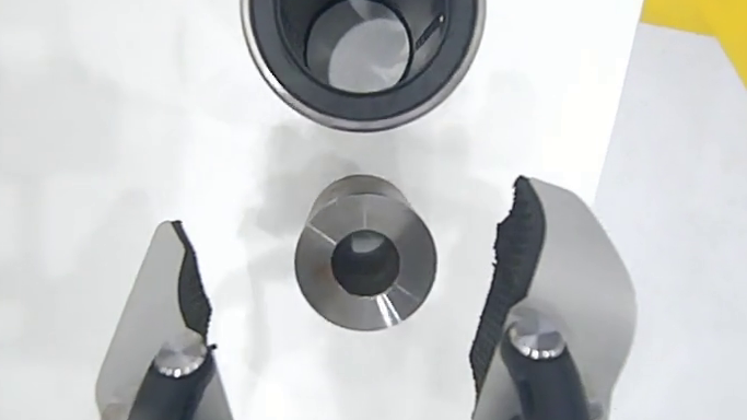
Question: will need to grip the small bushing seen at (369, 265), how wide is it
Answer: 3.7 cm

Question: The small bushing seen at (369, 265) or the large sleeve seen at (363, 21), which one's closer?
Answer: The small bushing

